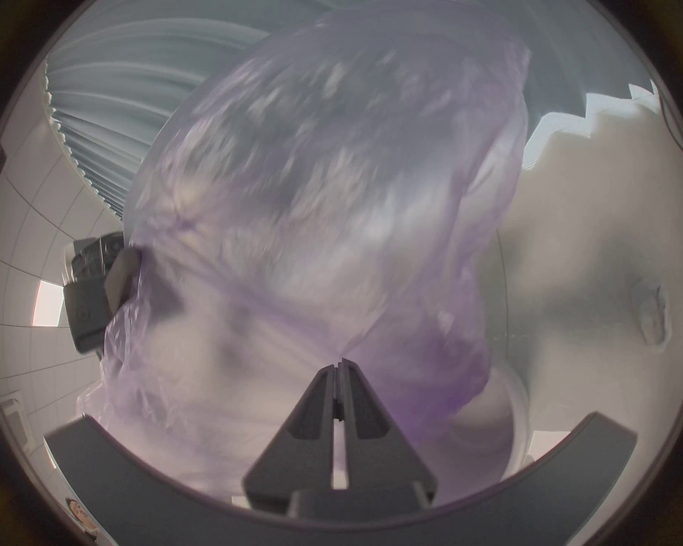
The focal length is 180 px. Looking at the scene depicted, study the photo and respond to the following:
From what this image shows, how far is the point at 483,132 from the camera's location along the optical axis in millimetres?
345
